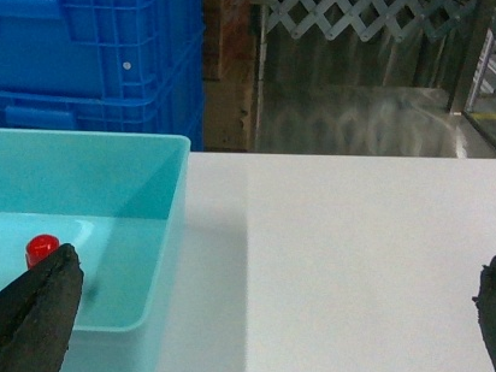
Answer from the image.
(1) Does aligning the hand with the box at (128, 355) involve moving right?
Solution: no
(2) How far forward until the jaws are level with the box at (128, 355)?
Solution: 11.5 cm
